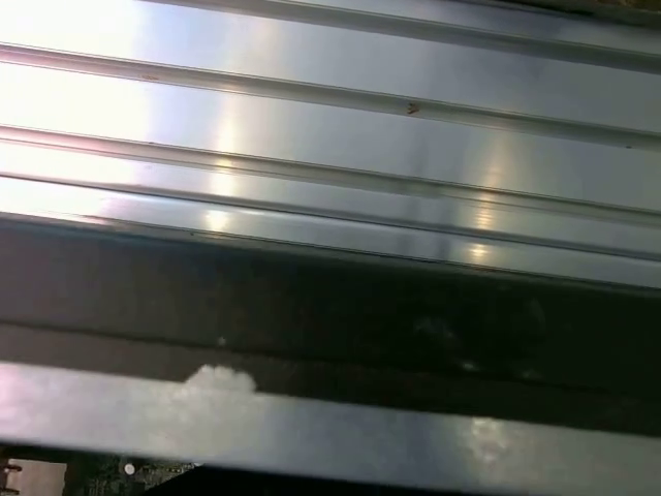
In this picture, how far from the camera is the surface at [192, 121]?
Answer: 21.0 centimeters from the camera.
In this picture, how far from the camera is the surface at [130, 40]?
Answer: 20.4 centimeters from the camera.
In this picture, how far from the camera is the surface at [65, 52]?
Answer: 20.3 centimeters from the camera.
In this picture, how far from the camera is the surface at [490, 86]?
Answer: 20.9 centimeters from the camera.
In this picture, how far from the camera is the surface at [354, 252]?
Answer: 22.1 centimeters from the camera.
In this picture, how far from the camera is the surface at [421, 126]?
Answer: 21.1 centimeters from the camera.
